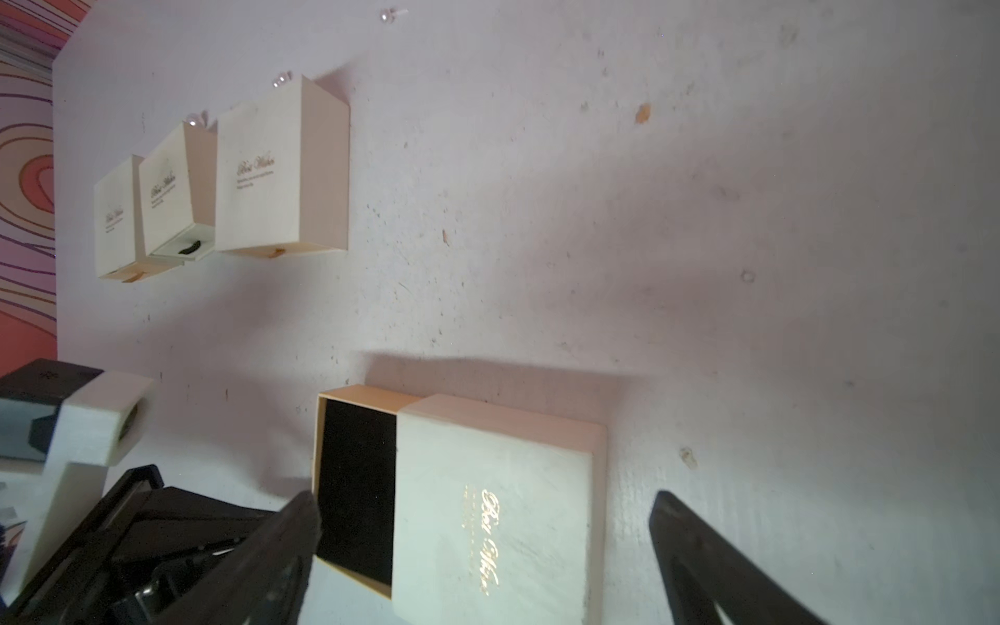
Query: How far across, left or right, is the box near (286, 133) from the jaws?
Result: My estimate is 0.12m to the left.
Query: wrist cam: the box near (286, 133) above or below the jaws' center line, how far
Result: Estimate: 0.08m up.
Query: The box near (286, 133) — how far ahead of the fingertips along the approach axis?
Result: 0.18m in the pointing direction.
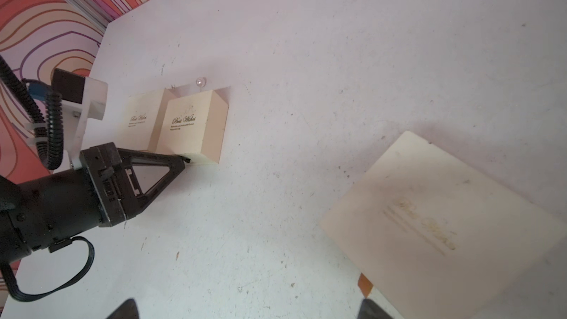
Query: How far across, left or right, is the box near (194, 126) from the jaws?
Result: My estimate is 0.07m to the left.
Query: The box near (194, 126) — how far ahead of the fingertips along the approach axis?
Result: 0.23m in the pointing direction.
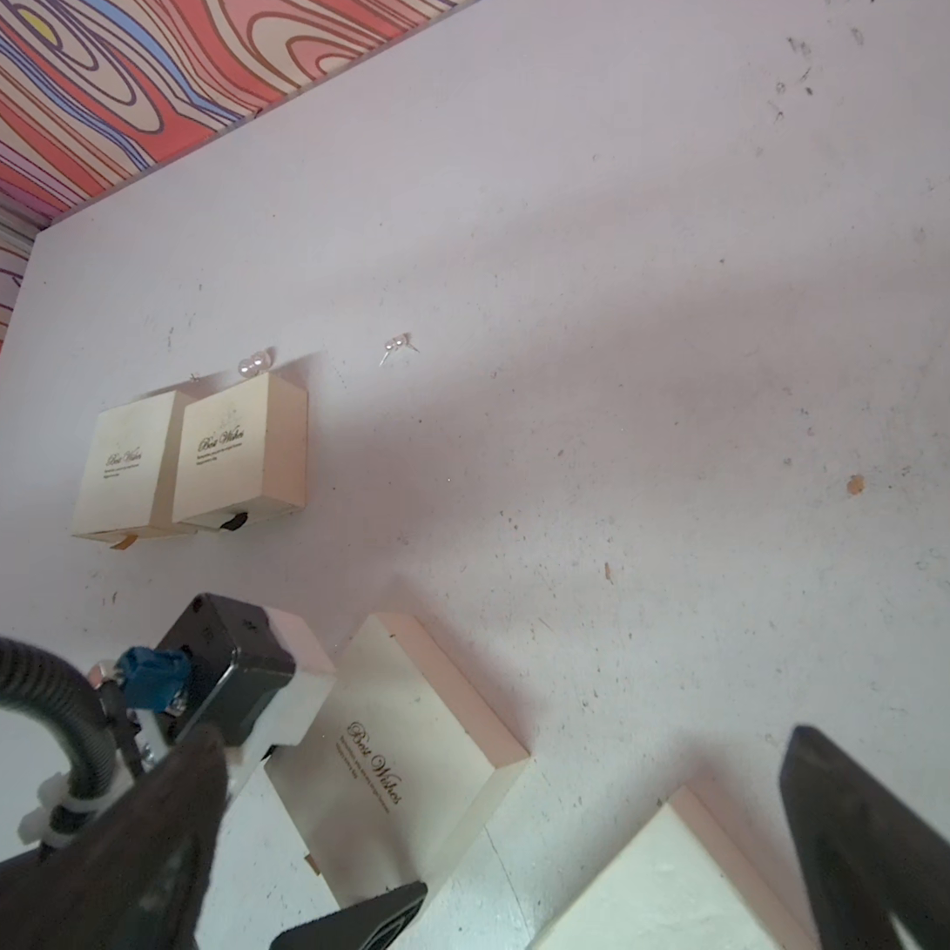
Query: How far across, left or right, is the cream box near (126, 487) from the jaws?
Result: My estimate is 0.27m to the left.
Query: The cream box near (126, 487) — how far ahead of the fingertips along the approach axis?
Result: 0.28m in the pointing direction.
